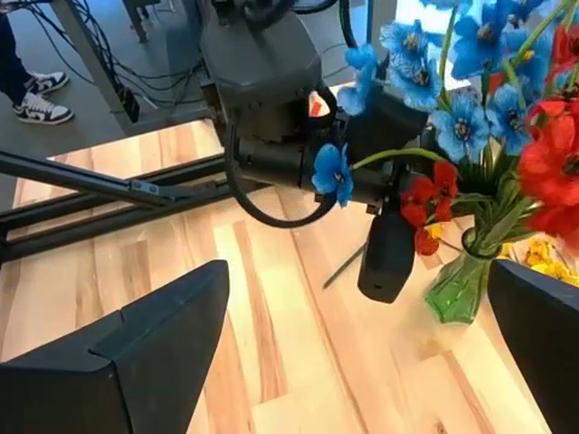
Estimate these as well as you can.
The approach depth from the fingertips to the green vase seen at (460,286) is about 242 mm.
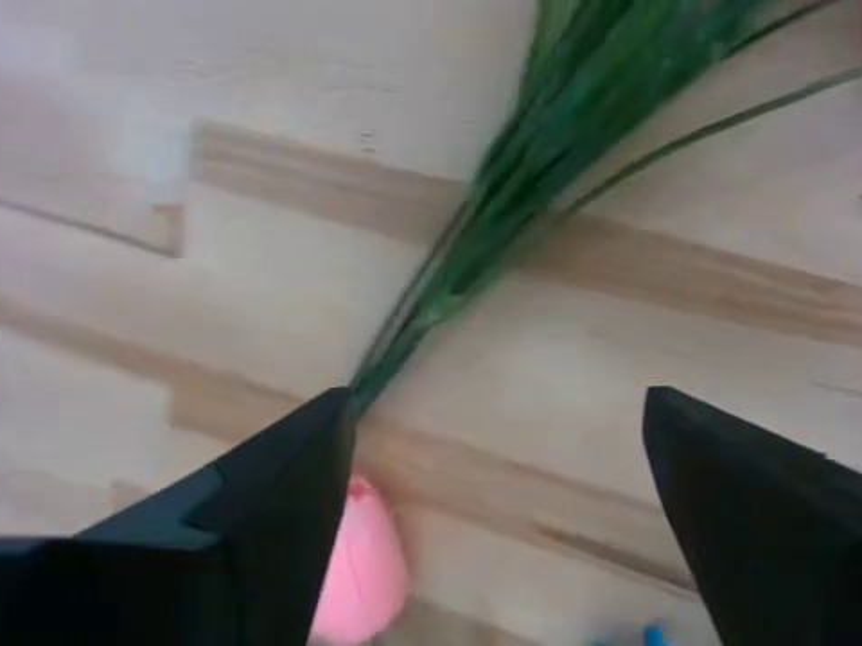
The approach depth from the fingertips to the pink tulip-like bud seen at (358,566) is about 34 mm.
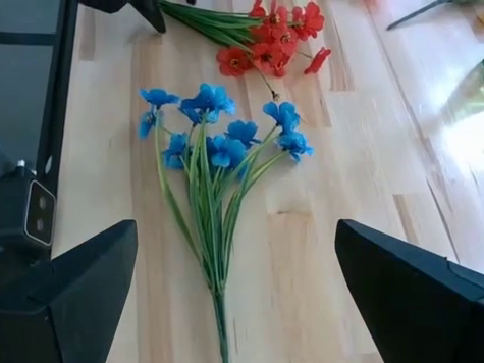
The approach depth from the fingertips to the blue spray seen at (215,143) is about 183 mm.
